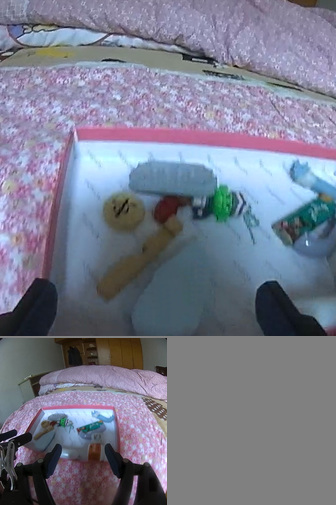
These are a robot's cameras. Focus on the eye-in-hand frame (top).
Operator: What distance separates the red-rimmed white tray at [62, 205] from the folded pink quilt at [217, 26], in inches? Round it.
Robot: Roughly 24 inches.
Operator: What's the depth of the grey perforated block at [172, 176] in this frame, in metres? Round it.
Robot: 0.24 metres, roughly.
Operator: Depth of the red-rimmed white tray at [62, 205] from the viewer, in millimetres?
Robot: 211 millimetres from the camera.
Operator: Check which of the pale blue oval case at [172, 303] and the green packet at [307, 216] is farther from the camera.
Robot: The green packet, I'd say.
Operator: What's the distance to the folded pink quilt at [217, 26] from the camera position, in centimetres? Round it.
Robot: About 61 centimetres.
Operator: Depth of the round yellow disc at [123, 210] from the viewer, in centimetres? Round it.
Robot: 22 centimetres, roughly.
